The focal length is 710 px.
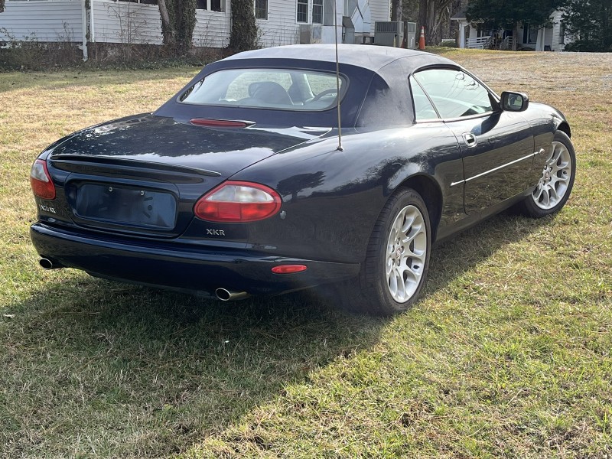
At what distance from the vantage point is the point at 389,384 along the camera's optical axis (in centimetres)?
314

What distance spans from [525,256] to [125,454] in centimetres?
315

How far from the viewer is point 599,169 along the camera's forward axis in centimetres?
746

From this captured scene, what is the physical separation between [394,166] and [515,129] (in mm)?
1692

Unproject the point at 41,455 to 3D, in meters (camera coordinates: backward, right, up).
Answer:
(-2.63, -0.98, -0.84)

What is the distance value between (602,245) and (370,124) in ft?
7.25

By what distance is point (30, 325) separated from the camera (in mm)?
3748

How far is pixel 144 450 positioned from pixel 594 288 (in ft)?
9.42

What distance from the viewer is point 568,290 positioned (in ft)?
13.8

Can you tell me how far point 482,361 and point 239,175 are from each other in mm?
1437

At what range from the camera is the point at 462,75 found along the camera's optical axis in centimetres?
496

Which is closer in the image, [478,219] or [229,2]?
[478,219]

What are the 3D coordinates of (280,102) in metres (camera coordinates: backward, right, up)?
(-4.12, -0.15, 0.74)

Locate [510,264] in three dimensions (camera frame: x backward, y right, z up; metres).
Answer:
(-4.69, 1.36, -0.23)

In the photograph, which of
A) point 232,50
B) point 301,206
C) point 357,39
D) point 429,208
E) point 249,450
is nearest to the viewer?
point 249,450

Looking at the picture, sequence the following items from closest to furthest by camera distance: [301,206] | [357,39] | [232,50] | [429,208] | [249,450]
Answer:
[249,450], [301,206], [429,208], [232,50], [357,39]

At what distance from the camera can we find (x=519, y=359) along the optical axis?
3.36m

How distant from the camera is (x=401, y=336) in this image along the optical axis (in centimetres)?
361

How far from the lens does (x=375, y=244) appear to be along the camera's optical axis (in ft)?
11.8

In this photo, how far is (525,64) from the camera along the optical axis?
72.2ft

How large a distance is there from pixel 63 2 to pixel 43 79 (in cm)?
590

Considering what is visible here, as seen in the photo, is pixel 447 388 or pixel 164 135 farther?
pixel 164 135

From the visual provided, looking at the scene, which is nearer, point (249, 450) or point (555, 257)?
point (249, 450)
